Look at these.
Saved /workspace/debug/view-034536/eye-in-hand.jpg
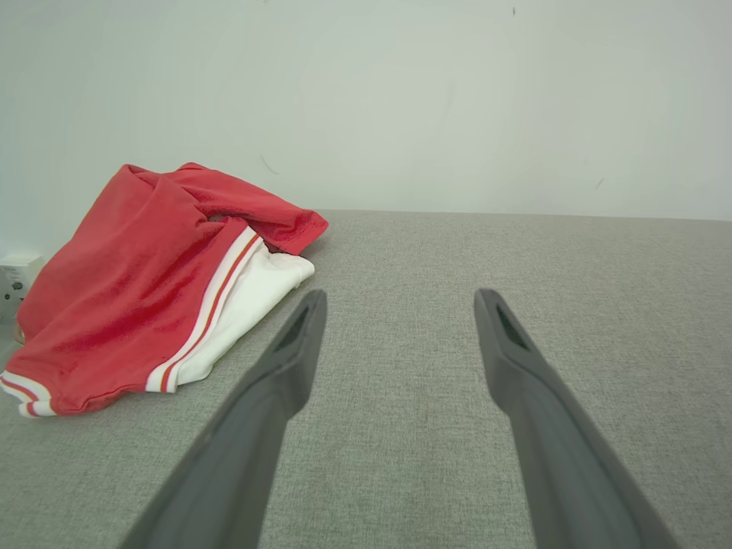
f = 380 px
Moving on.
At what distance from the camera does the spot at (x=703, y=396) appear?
21 cm
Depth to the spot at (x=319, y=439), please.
21 cm
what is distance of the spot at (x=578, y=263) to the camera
33 cm
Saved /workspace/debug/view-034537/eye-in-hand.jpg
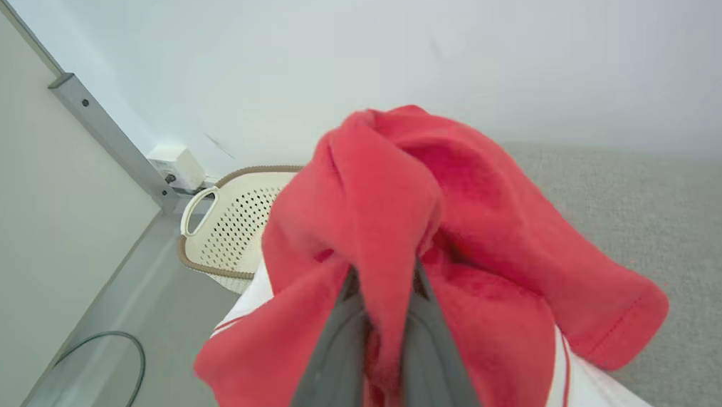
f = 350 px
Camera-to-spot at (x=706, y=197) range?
21 cm
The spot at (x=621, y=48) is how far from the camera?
31 cm
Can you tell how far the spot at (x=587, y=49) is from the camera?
32 cm
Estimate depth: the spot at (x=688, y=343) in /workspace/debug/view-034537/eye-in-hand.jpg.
15 cm
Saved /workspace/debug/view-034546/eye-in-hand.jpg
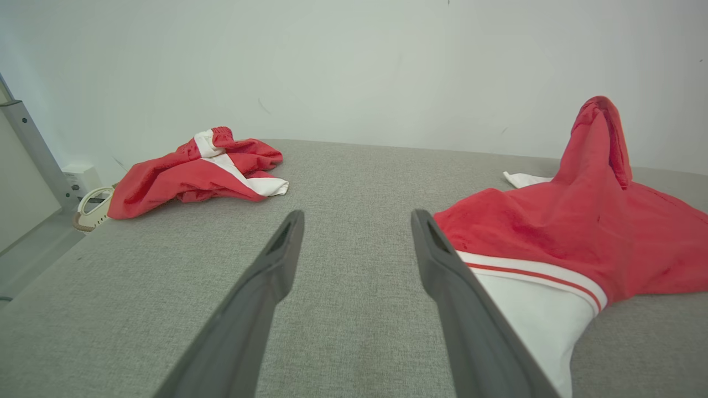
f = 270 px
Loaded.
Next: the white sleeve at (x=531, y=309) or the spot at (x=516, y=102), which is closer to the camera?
the white sleeve at (x=531, y=309)
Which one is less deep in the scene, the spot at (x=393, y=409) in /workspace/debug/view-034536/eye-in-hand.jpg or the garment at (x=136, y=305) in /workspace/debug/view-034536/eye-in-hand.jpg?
the spot at (x=393, y=409) in /workspace/debug/view-034536/eye-in-hand.jpg
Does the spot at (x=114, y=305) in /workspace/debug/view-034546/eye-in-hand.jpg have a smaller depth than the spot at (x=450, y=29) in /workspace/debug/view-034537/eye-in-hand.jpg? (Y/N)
Y
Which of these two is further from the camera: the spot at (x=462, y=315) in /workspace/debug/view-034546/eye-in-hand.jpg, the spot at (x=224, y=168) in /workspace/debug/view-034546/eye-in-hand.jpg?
the spot at (x=224, y=168) in /workspace/debug/view-034546/eye-in-hand.jpg
